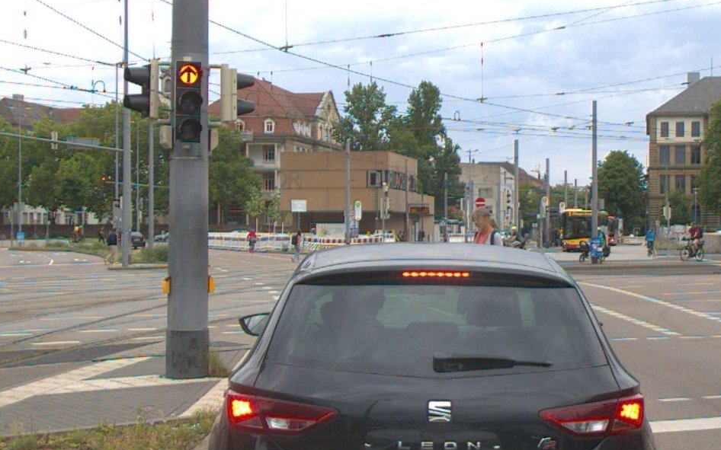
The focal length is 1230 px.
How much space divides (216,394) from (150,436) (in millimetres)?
2884

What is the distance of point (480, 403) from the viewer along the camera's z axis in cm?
418

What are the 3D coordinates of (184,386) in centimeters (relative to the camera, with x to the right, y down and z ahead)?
(-175, 154, 1241)

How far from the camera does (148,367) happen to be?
1437cm

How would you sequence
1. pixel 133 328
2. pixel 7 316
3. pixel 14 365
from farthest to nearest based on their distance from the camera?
1. pixel 7 316
2. pixel 133 328
3. pixel 14 365

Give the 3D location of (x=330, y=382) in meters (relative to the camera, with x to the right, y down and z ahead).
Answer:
(-0.10, 0.51, 4.21)

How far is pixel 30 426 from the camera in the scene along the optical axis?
9408mm

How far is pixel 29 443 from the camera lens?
26.9 ft

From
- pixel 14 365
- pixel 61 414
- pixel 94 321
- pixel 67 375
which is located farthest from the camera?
pixel 94 321

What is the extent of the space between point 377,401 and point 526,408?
509 mm

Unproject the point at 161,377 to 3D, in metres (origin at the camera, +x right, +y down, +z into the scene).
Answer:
(-2.11, 1.54, 13.21)

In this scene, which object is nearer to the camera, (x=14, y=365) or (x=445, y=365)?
(x=445, y=365)

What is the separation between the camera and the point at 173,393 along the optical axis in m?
11.9

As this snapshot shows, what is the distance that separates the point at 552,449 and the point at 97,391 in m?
8.57

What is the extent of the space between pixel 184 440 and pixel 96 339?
10.7 metres

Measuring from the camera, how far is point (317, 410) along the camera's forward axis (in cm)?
423

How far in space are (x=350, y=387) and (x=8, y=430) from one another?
577 centimetres

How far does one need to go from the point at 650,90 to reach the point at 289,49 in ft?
42.0

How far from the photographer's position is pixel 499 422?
4144mm

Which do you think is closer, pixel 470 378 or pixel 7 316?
pixel 470 378

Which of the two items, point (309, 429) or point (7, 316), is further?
point (7, 316)

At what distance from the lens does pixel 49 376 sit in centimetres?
1376

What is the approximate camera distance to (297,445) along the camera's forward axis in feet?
13.9
